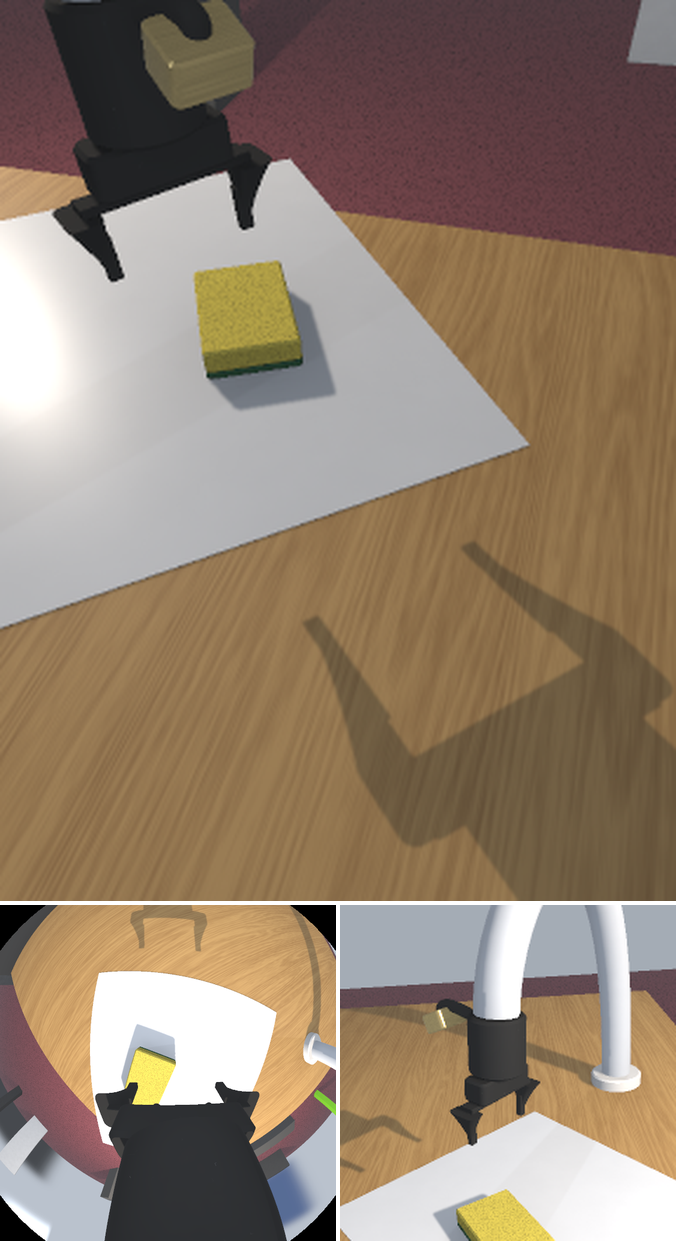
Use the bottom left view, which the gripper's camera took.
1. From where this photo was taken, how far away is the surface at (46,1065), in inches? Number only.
48
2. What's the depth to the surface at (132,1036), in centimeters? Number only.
22
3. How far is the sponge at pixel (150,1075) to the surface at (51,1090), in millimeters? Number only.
2087
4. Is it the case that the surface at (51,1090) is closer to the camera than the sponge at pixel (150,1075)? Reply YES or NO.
NO
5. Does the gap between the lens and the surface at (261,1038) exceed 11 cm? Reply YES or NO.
YES
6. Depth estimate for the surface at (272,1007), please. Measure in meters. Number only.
0.18
